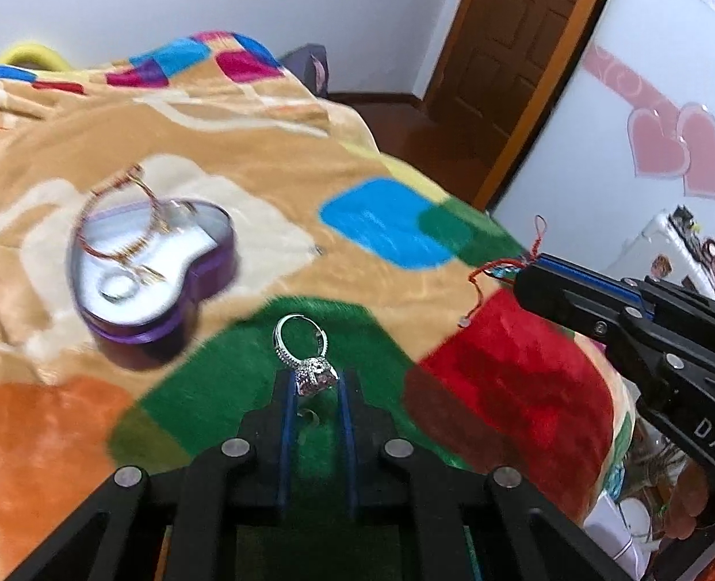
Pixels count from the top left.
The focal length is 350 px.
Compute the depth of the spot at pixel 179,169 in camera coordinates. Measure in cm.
~24.8 cm
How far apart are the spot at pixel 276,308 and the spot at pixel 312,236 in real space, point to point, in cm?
~7.7 cm
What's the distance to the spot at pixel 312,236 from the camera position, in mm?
~244 mm
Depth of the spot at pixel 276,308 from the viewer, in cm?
~18.4 cm
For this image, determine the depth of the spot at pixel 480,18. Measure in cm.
~141.8 cm
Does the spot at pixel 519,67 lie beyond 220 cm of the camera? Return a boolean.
False
